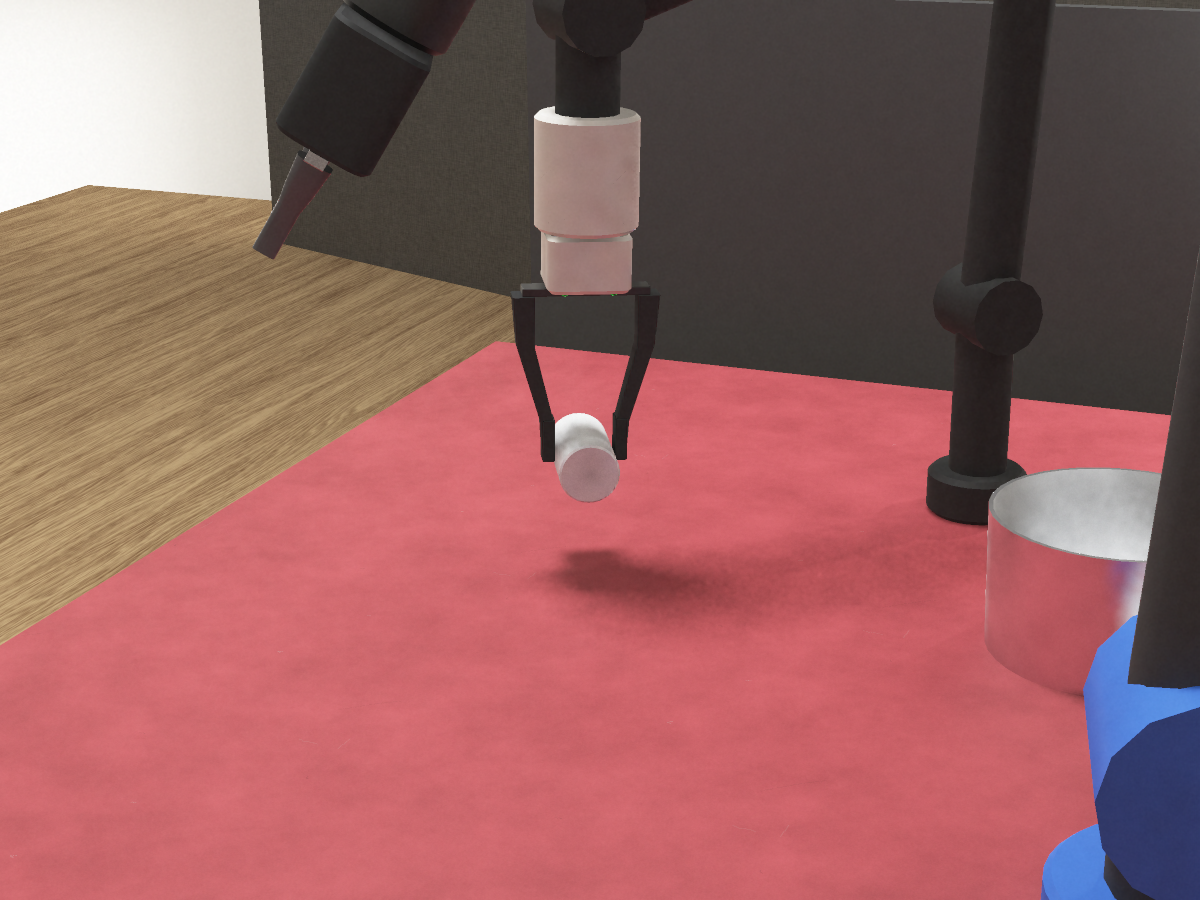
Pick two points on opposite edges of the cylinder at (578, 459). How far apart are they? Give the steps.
Actual size ≈ 4.0 cm
Endpoints: (556, 467), (611, 448)
Size in pixels = sqrt((611 - 556)^2 + (467 - 448)^2) = 58 px
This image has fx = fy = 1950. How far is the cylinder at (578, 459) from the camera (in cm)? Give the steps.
Depth = focal length * actual size / size in pixels = 1950 * 4.0 / 58 = 134.5 cm
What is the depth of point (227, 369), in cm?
495.5
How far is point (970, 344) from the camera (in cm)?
146.7
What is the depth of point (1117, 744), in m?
0.880
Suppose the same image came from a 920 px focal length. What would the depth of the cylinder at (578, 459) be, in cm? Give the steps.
Depth = focal length * actual size / size in pixels = 920 * 4.0 / 58 = 63.4 cm
